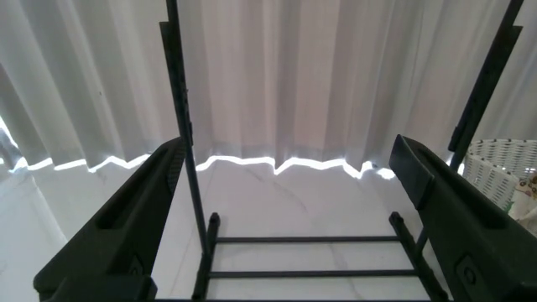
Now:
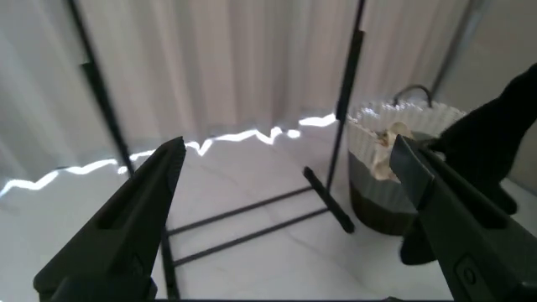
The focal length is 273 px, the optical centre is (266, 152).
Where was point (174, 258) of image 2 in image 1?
[213, 269]
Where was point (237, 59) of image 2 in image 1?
[336, 75]
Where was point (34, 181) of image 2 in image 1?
[128, 159]
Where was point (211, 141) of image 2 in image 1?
[291, 163]
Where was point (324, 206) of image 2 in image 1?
[410, 268]
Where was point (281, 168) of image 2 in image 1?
[363, 207]
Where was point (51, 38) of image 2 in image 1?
hidden
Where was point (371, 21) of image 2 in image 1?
[524, 48]
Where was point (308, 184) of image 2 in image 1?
[393, 234]
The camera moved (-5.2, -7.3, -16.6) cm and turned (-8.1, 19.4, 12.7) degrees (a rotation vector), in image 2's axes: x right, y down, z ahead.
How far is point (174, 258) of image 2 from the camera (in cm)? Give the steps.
Same point in image 1: (213, 269)
Lens distortion: small
Corrected for the turn = (213, 269) rotated by (8.1, -19.4, -12.7) degrees = (139, 256)
Shift in x = 139 - 174 = -35 px
Pixels from centre = 139 - 266 = -127 px
Depth = (focal length * move right - pixels from centre * move ahead) / shift = (273 * (-5.2) - (-127) * (-16.6)) / (-35) = (-1419.6 - 2108.2) / (-35) = -3527.8 / (-35) = 100.8 cm
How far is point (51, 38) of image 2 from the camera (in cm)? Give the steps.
Same point in image 1: hidden, so can't triangulate
Depth by eye ~ 101.2 cm
